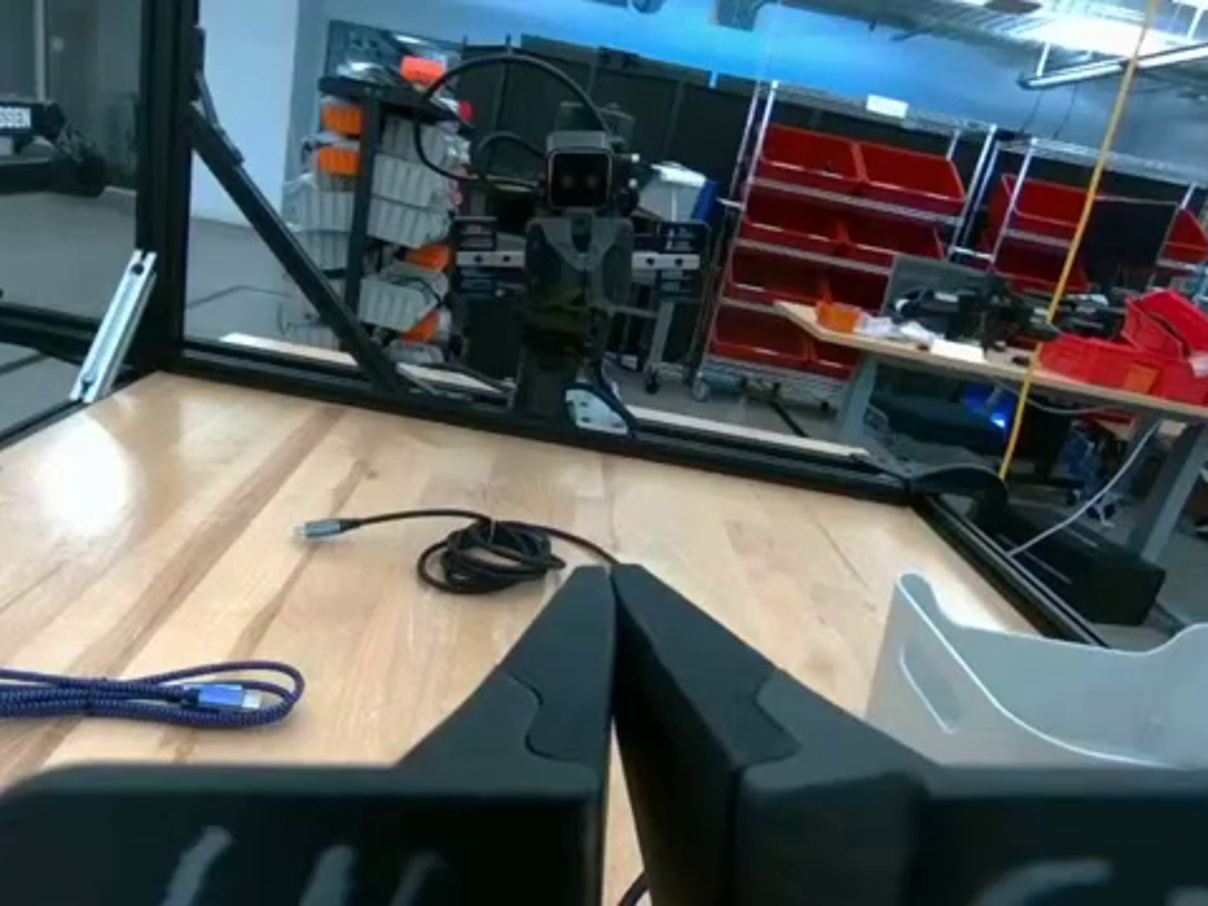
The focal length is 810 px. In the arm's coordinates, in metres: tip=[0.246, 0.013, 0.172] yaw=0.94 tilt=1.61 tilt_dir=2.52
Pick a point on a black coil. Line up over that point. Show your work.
Black coil: pixel (489, 554)
Going straight down, the gripper lands: below the image
Offset right in the image ~ -0.004 m
Offset up in the image ~ 0.363 m
Image right, in the arm's axes = (cos(yaw), sin(yaw)) = (cos(0.94), sin(0.94)) = (0.590, 0.808)
Image up, in the arm's axes = (-sin(yaw), cos(yaw)) = (-0.808, 0.590)
Move = offset right * image right + offset up * image up = -0.004 * (0.590, 0.808) + 0.363 * (-0.808, 0.590) = (-0.296, 0.211) m
Target = tip + move = (0.246, 0.013) + (-0.296, 0.211) = (-0.050, 0.224) m
Length of the move = sqrt((-0.296)**2 + 0.211**2) = 0.364 m
Lined up already (within 0.02 m)? 0.364 >= 0.02, so no
